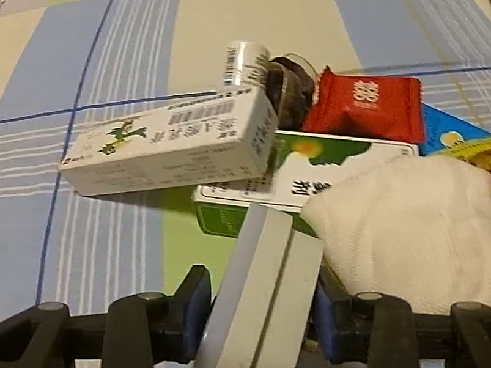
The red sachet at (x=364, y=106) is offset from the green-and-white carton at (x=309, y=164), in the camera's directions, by 3.2 centimeters to the right, 3.3 centimeters up and 1.2 centimeters forward.
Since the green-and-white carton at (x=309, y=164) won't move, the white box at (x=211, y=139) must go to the right in the image to meet it.
